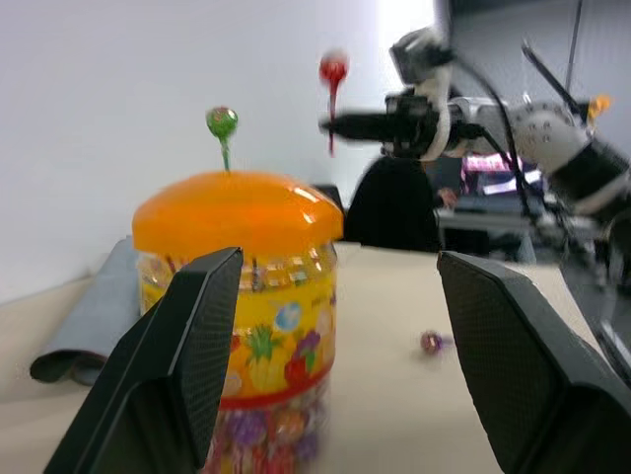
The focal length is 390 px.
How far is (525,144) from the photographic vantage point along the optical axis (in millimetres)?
377

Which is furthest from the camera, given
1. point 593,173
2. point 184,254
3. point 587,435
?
point 593,173

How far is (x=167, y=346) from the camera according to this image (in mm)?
61

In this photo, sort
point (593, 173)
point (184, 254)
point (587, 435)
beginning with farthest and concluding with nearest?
point (593, 173), point (184, 254), point (587, 435)

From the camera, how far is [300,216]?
0.245 meters

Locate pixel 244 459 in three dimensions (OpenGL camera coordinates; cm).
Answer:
(-5.1, -15.9, -27.7)

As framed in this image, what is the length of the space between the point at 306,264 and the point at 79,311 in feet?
1.216

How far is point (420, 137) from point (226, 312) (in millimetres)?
327

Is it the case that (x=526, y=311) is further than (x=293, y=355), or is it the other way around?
(x=293, y=355)

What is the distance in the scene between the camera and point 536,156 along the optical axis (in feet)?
1.230

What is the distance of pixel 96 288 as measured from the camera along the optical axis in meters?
0.536

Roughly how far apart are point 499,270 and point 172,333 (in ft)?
0.212

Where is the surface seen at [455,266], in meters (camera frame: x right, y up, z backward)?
(0.032, -0.006, -0.090)

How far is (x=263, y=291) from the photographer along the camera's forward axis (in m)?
0.239

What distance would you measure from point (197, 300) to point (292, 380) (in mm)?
212

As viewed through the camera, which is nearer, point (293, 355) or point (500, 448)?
point (500, 448)

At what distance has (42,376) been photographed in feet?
1.344

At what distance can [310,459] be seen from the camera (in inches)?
11.93

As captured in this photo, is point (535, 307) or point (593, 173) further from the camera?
point (593, 173)

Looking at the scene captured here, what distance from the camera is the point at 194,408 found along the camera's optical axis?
64 millimetres

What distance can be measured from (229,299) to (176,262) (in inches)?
6.78

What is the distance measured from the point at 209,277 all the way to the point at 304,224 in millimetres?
169

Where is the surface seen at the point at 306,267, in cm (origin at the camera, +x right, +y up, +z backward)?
(-0.6, -1.8, -24.9)
